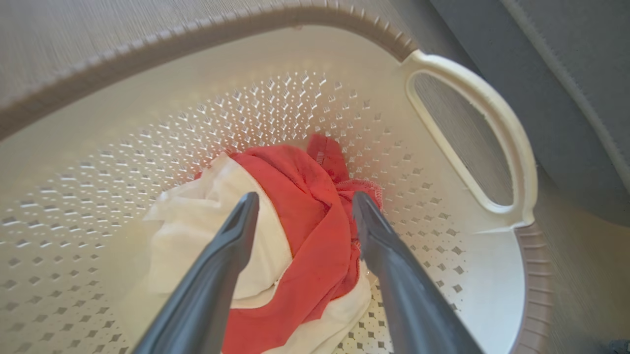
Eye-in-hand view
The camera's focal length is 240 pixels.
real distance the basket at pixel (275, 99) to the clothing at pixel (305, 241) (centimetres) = 11.3
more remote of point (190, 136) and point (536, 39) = point (536, 39)
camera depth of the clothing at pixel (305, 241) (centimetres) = 19.4
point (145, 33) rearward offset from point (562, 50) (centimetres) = 9.8
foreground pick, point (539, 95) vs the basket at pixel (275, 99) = basket at pixel (275, 99)
